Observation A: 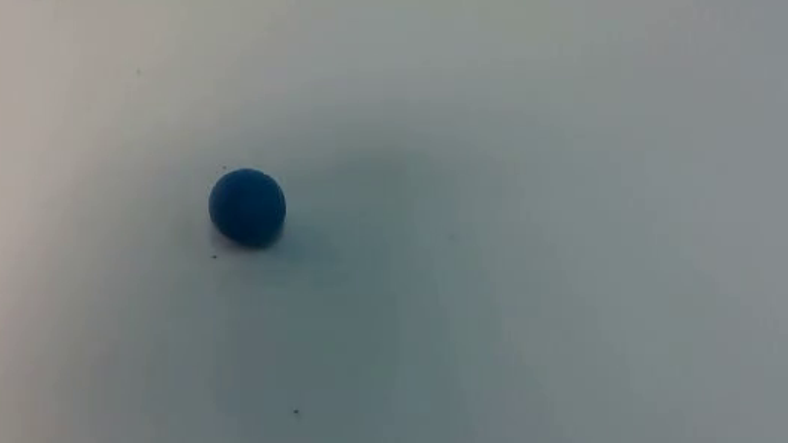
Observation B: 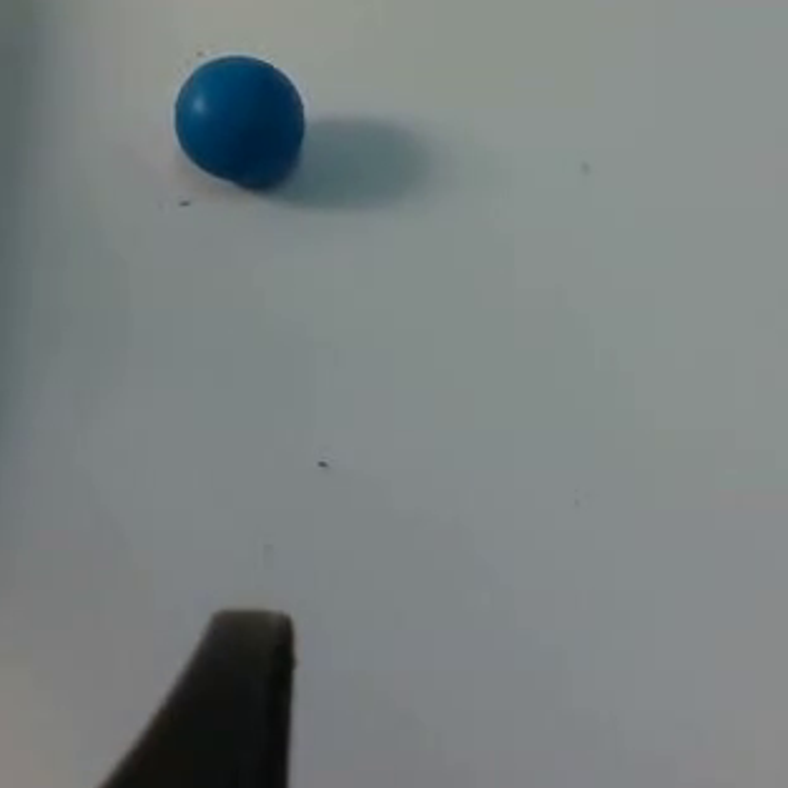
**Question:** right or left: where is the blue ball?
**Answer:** left

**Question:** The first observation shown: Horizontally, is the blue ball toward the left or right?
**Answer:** left

